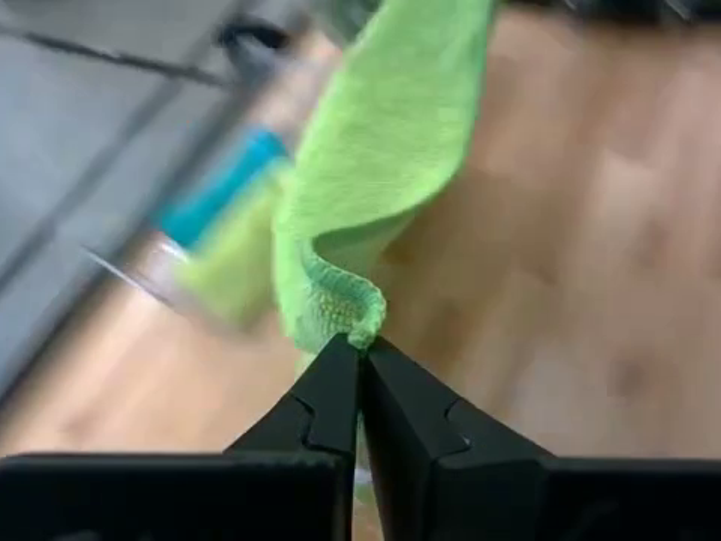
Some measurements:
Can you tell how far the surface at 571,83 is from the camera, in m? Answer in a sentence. From where the picture was taken, the surface at 571,83 is about 0.532 m away.
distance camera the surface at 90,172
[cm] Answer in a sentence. The surface at 90,172 has a depth from the camera of 200.4 cm.
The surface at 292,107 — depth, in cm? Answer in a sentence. The estimated depth of the surface at 292,107 from the camera is 60.3 cm.
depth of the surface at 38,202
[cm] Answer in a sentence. The camera sees the surface at 38,202 at a depth of 196.9 cm.
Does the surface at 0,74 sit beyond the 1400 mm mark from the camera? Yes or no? Yes
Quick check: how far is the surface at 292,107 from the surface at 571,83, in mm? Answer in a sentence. Measured point to point, the surface at 292,107 and the surface at 571,83 are 316 mm apart.
